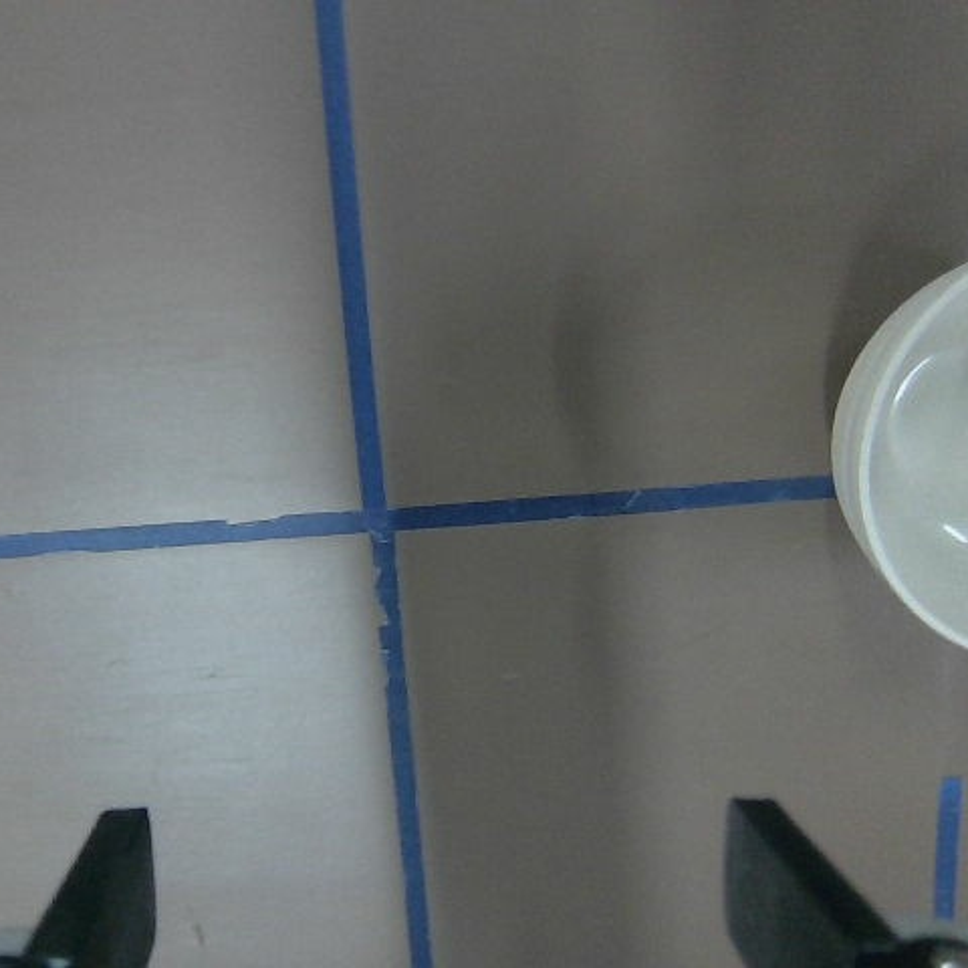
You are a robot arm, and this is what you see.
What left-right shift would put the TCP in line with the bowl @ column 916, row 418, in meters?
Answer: To line the gripper up with the bowl @ column 916, row 418, it needs to move 0.206 meters to the right.
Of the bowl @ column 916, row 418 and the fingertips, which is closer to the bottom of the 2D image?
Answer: The fingertips are closer to the bottom edge than the bowl @ column 916, row 418.
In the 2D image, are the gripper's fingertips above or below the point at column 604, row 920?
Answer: In the 2D image, the gripper's fingertips are above the point at column 604, row 920.
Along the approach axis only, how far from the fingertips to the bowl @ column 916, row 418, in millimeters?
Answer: To be level with the bowl @ column 916, row 418, the gripper must still advance 219 millimeters.
